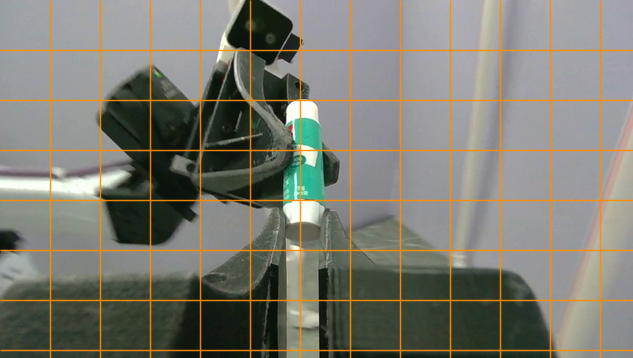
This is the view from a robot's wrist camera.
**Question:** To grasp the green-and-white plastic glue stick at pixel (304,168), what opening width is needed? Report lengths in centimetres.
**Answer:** 1.8 cm

